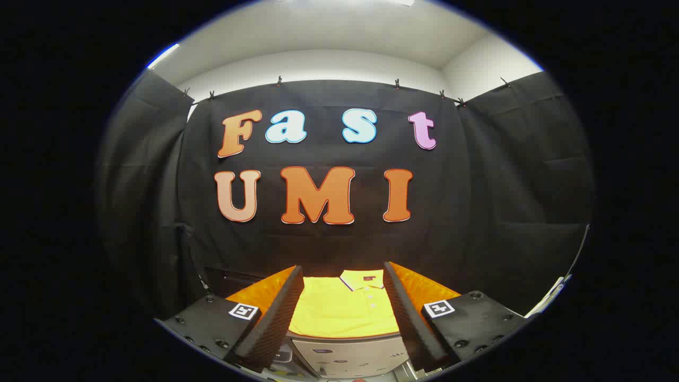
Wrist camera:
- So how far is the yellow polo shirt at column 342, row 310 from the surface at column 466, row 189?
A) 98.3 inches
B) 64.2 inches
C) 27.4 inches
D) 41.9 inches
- D)
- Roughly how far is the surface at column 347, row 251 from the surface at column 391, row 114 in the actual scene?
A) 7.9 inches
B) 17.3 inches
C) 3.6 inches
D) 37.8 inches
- D)
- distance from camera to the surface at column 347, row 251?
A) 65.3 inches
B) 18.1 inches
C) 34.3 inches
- C)
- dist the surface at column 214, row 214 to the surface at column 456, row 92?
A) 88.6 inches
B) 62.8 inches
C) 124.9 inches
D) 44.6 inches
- A)
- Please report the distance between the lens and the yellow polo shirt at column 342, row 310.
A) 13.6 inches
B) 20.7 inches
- A)
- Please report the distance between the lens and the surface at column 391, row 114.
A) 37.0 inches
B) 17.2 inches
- A)
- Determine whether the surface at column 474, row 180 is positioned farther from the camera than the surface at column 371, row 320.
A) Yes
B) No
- A)
